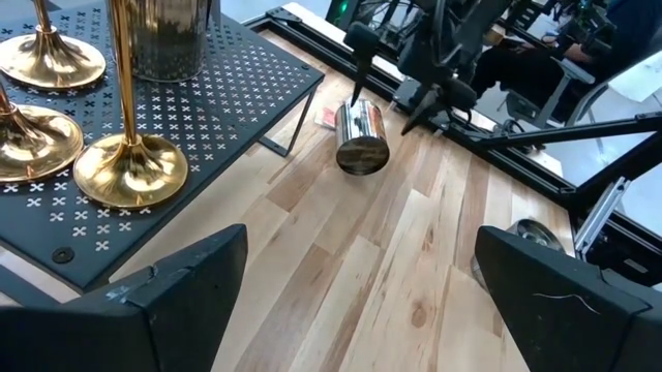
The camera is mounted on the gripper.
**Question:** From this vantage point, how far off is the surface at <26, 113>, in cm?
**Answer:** 20.6 cm

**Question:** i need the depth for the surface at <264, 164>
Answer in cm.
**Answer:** 46.2 cm

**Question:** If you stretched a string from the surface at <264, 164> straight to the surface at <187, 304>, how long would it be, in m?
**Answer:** 0.400 m

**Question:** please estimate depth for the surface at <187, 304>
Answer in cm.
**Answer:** 7.1 cm

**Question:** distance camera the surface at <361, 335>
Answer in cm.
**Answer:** 35.9 cm

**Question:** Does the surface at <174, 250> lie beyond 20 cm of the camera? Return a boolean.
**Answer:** true

